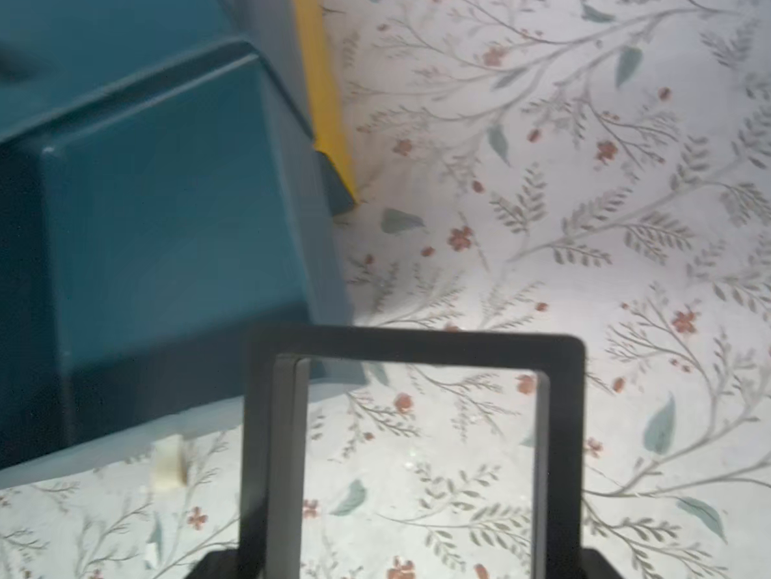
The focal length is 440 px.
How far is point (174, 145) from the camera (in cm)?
25.9
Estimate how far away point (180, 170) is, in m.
0.26
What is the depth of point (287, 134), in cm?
20.2
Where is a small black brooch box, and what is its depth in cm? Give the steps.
Location: (416, 353)
Edge pixels: (239, 517), (581, 533)
Span in the image = √((581 − 239)² + (533 − 517)²) = 342 px
Real span ≈ 6.9 cm
Depth = focal length × real span ÷ span in the image = 440 × 6.9 ÷ 342 = 8.9 cm
